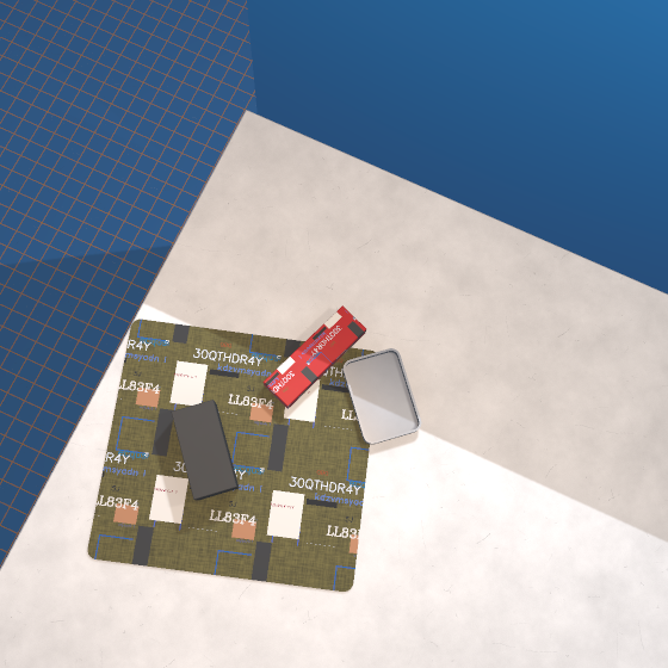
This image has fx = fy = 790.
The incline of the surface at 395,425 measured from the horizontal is 0°.
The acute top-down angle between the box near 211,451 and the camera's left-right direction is 73°.
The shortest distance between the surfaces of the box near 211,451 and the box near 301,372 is 66mm.
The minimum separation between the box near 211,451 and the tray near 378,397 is 171mm.
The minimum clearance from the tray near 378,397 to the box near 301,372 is 10mm.
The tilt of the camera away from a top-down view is 14°.
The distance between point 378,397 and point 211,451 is 229mm.
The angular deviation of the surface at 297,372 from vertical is 90°.
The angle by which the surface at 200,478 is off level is 0°.
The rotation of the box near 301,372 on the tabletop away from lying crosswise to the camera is 45°.
